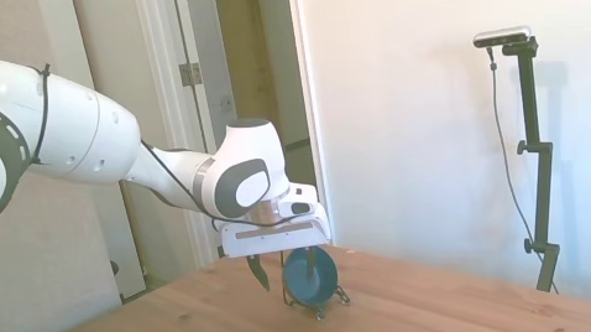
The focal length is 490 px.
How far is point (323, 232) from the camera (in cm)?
88.2
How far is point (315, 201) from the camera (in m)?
0.851
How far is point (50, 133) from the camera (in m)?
0.486
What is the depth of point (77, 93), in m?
0.516
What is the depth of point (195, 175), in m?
0.735
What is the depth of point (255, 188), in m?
0.752
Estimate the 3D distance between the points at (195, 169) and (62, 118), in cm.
26.1
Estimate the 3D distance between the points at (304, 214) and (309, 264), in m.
0.121
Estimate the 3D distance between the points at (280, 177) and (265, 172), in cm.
5.8
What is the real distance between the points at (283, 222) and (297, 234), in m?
0.038
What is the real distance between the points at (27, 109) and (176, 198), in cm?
31.6
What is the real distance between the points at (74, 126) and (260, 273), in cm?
49.7
